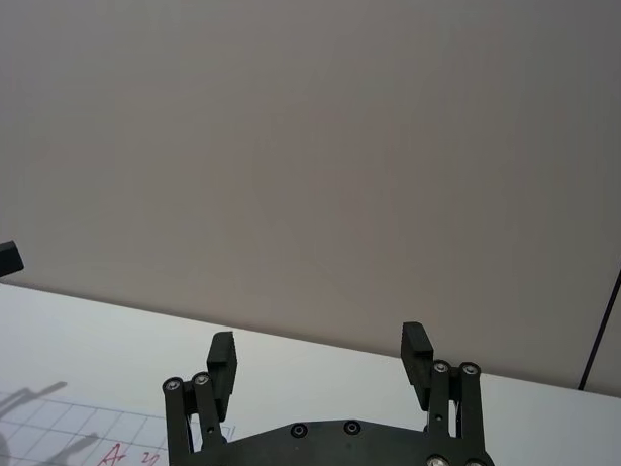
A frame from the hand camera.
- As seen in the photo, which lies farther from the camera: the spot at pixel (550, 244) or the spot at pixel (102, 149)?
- the spot at pixel (102, 149)
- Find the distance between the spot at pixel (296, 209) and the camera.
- 422 mm
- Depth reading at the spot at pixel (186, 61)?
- 391 mm
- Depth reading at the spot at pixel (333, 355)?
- 449 mm
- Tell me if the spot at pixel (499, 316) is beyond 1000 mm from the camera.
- no
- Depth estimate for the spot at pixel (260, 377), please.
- 412 mm
